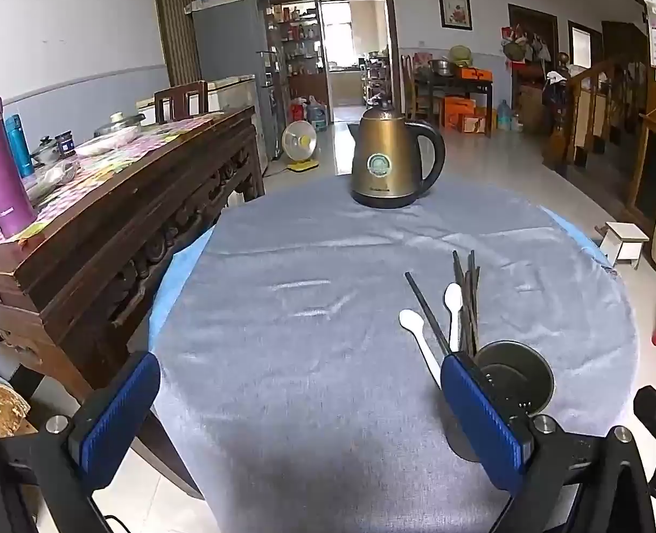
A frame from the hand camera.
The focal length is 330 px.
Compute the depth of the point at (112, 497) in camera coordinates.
Approximately 63.6 centimetres.
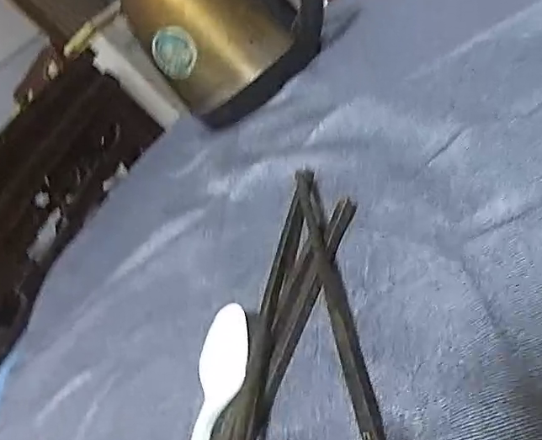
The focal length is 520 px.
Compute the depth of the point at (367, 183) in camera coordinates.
Approximately 27.0 centimetres.
